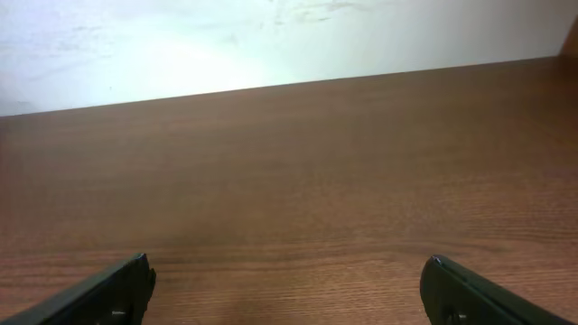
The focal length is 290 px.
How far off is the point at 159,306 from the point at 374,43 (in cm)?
53.6

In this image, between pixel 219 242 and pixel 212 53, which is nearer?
pixel 219 242

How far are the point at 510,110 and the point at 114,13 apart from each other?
66.5 cm

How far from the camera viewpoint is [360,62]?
572mm

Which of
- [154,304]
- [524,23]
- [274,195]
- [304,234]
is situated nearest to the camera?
[154,304]

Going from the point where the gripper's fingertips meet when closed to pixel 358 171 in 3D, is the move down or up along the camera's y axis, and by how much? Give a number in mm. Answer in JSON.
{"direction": "up", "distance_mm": 23}

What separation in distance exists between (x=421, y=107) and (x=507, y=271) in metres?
0.288

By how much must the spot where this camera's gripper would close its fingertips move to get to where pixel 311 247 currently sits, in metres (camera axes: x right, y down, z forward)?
(0.023, 0.046, 0.181)

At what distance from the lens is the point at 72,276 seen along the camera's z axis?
277mm

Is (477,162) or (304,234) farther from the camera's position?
(477,162)

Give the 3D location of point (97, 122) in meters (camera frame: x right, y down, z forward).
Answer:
(-0.353, -0.073, 0.546)

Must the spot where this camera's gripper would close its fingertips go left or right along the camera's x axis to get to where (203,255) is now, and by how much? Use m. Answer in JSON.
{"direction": "left", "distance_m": 0.079}

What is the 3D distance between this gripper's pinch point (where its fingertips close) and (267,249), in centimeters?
19.1

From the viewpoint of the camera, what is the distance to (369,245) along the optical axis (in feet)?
0.892

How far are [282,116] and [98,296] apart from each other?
432 millimetres

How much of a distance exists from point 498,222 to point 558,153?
156 millimetres

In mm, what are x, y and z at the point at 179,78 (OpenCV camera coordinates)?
(-213, -164, 582)

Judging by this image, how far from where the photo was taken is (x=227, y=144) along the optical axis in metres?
0.435

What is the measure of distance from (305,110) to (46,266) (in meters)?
0.391

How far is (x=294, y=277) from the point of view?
0.253 meters

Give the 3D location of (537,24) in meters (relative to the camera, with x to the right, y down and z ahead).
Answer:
(0.466, -0.253, 0.538)

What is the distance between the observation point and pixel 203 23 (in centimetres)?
52.1

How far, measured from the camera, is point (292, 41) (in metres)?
0.544

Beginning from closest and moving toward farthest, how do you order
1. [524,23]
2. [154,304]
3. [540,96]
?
[154,304] < [540,96] < [524,23]

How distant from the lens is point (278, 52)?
1.828ft

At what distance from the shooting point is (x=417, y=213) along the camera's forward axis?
295mm

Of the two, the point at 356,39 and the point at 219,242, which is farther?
the point at 356,39
